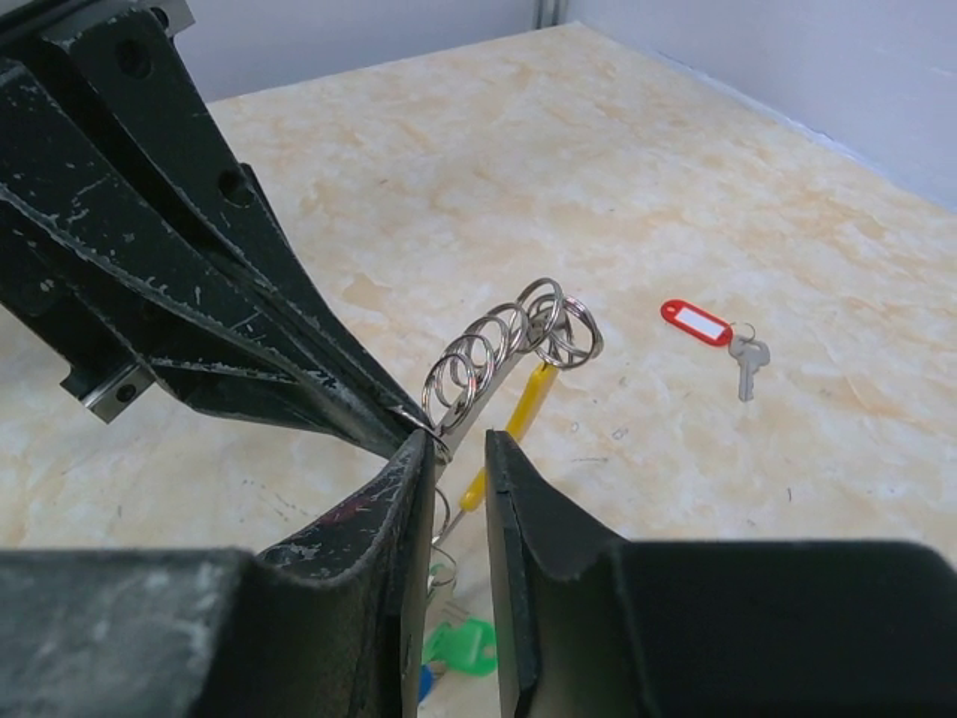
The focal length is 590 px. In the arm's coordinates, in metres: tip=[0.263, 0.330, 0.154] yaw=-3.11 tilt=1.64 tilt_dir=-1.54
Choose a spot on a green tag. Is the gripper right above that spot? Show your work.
Green tag: pixel (467, 646)
Going straight down, the gripper lands at: (450, 635)
Gap right in the image ≈ 0.008 m
Gap up in the image ≈ -0.005 m
Image right, in the arm's axes = (cos(yaw), sin(yaw)) = (cos(-3.11), sin(-3.11)) = (-1.000, -0.032)
Image up, in the arm's axes = (-sin(yaw), cos(yaw)) = (0.032, -1.000)
Move = gap right × image right + gap up × image up = 0.008 × (-1.000, -0.032) + (-0.005) × (0.032, -1.000) = (-0.008, 0.005) m
Target = tip + move = (0.263, 0.330) + (-0.008, 0.005) = (0.255, 0.335) m
Distance to move = √((-0.008)² + 0.005²) = 0.009 m
Lined up (within 0.02 m)? 0.009 < 0.02, so yes
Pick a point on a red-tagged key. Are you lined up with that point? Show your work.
Red-tagged key: pixel (703, 325)
Going straight down, the gripper lands at: (450, 635)
Gap right in the image ≈ 0.158 m
Gap up in the image ≈ 0.189 m
Image right, in the arm's axes = (cos(yaw), sin(yaw)) = (cos(-3.11), sin(-3.11)) = (-1.000, -0.032)
Image up, in the arm's axes = (-sin(yaw), cos(yaw)) = (0.032, -1.000)
Move = gap right × image right + gap up × image up = 0.158 × (-1.000, -0.032) + 0.189 × (0.032, -1.000) = (-0.152, -0.194) m
Target = tip + move = (0.263, 0.330) + (-0.152, -0.194) = (0.111, 0.136) m
Distance to move = √((-0.152)² + (-0.194)²) = 0.246 m
Lined up (within 0.02 m)? 0.246 ≥ 0.02, so no
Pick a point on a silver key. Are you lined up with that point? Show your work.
Silver key: pixel (752, 355)
Going straight down, the gripper lands at: (450, 635)
Gap right in the image ≈ 0.185 m
Gap up in the image ≈ 0.167 m
Image right, in the arm's axes = (cos(yaw), sin(yaw)) = (cos(-3.11), sin(-3.11)) = (-1.000, -0.032)
Image up, in the arm's axes = (-sin(yaw), cos(yaw)) = (0.032, -1.000)
Move = gap right × image right + gap up × image up = 0.185 × (-1.000, -0.032) + 0.167 × (0.032, -1.000) = (-0.180, -0.173) m
Target = tip + move = (0.263, 0.330) + (-0.180, -0.173) = (0.083, 0.157) m
Distance to move = √((-0.180)² + (-0.173)²) = 0.250 m
Lined up (within 0.02 m)? 0.250 ≥ 0.02, so no
